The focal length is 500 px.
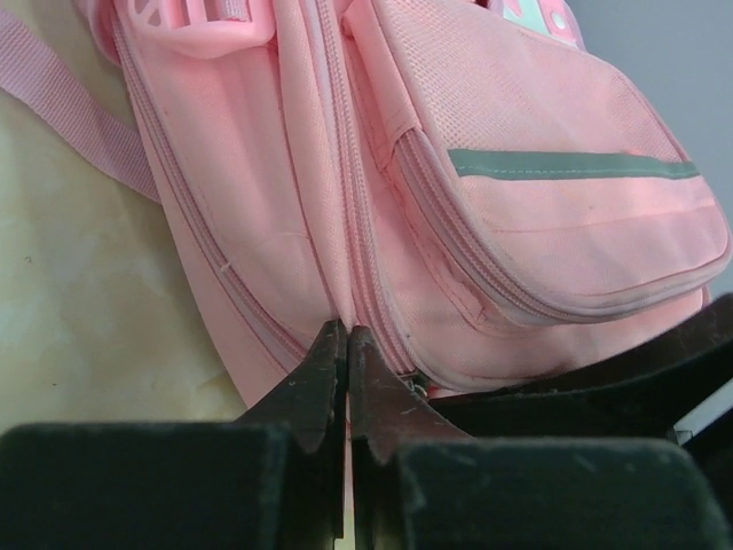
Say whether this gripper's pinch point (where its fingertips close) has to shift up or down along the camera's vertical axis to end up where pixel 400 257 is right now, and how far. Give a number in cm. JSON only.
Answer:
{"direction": "up", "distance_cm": 2.5}

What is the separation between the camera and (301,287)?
142 millimetres

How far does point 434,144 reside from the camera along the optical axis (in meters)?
0.142

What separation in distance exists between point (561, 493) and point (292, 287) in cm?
11.7

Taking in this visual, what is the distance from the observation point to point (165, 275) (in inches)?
7.92

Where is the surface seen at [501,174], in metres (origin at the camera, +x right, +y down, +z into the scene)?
(0.047, -0.035, 0.176)

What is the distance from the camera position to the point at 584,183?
0.678ft

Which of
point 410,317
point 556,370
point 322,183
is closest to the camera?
point 322,183

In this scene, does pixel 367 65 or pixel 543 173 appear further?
pixel 543 173

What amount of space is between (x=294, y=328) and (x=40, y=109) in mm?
129

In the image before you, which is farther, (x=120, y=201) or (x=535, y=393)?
(x=120, y=201)

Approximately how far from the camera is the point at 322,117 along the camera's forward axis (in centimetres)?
13.1

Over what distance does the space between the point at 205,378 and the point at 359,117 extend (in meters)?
0.127

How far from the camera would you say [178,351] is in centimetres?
19.9

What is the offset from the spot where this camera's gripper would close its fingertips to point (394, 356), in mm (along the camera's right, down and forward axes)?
(14, 6, 3)

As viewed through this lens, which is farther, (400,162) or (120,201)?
(120,201)

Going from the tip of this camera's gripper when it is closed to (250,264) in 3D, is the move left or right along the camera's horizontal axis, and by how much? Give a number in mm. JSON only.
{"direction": "left", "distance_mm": 29}

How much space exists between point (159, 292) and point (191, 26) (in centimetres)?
10.8

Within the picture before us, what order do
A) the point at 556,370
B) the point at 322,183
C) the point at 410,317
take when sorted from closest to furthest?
the point at 322,183
the point at 410,317
the point at 556,370

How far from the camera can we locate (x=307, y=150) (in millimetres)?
132

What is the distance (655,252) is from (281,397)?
0.662 feet

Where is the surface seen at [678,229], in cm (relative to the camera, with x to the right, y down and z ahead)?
(15.0, -2.2, 24.2)

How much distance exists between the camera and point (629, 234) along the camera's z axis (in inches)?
8.54

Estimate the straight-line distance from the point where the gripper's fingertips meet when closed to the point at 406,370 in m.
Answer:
0.022

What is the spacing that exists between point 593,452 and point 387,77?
13.0 cm

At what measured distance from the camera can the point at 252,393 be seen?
183mm

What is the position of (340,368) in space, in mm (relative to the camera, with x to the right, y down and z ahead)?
(-6, 20, 106)
